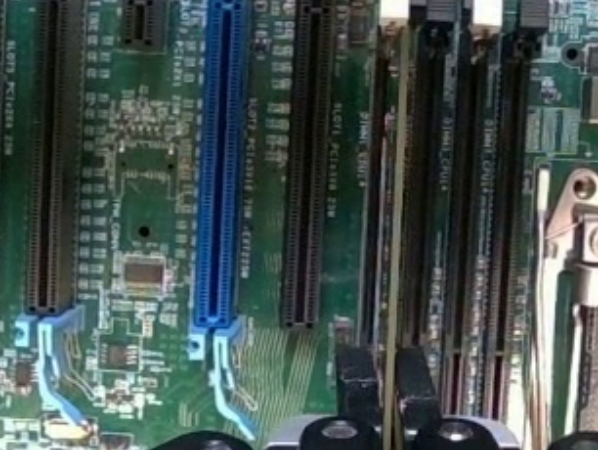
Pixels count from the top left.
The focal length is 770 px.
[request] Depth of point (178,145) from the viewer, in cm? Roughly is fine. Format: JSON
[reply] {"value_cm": 19}
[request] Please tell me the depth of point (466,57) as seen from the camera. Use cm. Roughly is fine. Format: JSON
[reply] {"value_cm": 18}
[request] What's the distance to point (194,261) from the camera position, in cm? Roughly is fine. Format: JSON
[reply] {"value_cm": 19}
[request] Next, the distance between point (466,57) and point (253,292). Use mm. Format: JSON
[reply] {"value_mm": 77}
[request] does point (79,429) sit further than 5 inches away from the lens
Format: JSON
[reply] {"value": true}
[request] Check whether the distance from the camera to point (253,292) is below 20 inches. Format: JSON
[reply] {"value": true}
